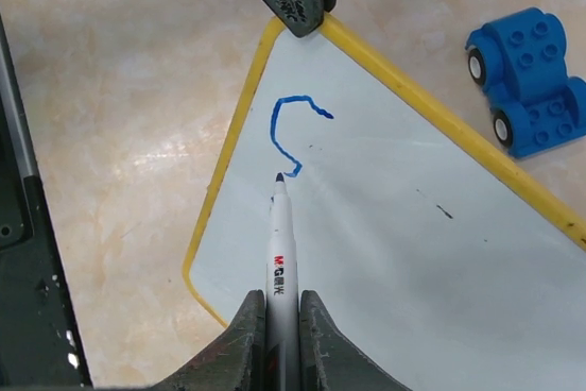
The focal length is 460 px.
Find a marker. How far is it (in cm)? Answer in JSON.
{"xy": [281, 286], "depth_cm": 13.9}
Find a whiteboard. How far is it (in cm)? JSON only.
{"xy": [469, 292], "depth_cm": 17.9}
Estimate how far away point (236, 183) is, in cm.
22.9
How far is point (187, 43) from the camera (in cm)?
35.7
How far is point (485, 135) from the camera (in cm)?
32.7
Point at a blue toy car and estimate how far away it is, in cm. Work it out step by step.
Position in the image: (541, 101)
Edge pixels: (503, 18), (556, 144)
Span in the image = √((556 - 503)² + (144 - 18)²) = 137 px
Real span ≈ 9.1 cm
Distance from the camera = focal length · real span / span in the image = 460 · 9.1 / 137 = 30.6 cm
